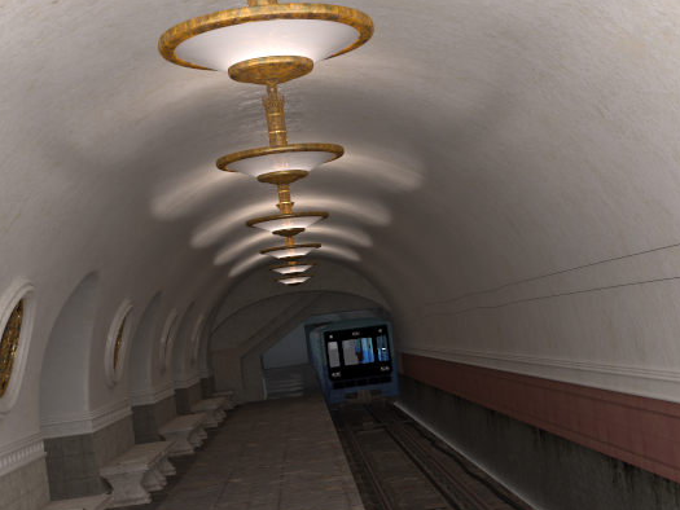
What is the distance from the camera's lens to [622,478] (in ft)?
36.6

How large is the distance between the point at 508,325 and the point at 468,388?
5200 mm

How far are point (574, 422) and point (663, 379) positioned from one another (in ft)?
11.7

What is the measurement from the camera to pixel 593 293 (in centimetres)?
1071

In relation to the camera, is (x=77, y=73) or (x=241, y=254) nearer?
(x=77, y=73)

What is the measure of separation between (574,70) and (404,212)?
32.1ft

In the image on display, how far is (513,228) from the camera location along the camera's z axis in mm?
12448

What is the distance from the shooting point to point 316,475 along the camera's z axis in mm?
14969

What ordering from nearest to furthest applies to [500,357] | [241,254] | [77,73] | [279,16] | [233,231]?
[279,16], [77,73], [500,357], [233,231], [241,254]

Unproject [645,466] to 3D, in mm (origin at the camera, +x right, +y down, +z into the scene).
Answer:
(2713, 1877, 9960)

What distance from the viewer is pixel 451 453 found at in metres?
23.3

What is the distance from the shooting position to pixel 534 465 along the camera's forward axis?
15676 millimetres

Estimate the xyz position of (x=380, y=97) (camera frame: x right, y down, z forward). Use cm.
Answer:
(36, -139, 1031)

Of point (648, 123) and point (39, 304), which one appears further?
point (39, 304)

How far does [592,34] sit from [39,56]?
3179 millimetres

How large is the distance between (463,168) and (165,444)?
7.30m

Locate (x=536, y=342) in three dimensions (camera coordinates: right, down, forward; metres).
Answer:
(2.42, 1.07, 13.97)

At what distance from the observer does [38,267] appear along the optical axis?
1047 cm

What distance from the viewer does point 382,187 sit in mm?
15626

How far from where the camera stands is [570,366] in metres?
12.3

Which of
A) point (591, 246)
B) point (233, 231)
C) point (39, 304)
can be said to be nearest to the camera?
point (591, 246)

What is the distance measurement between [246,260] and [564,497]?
1494 centimetres

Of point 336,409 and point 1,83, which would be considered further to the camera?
point 336,409
